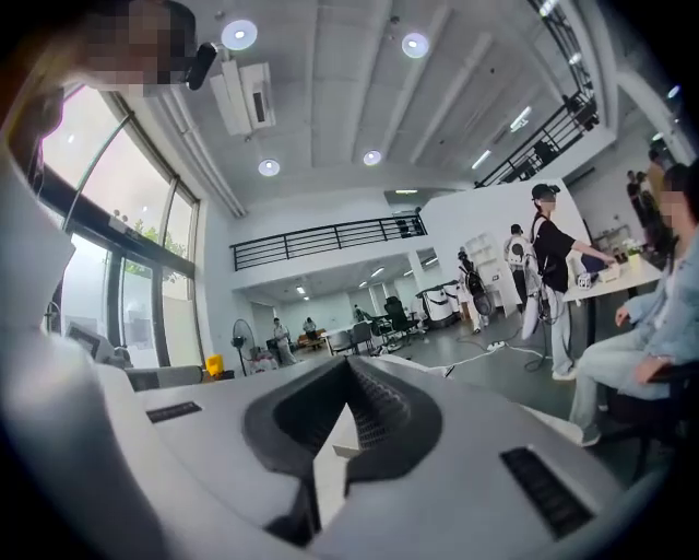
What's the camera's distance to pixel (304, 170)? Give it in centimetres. 473.8 centimetres
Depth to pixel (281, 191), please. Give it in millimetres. 4594 millimetres
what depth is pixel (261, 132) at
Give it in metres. 3.099 metres
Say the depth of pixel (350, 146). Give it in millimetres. 4435 millimetres
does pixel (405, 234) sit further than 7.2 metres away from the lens no
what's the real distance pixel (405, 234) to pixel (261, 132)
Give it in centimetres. 515.0 centimetres
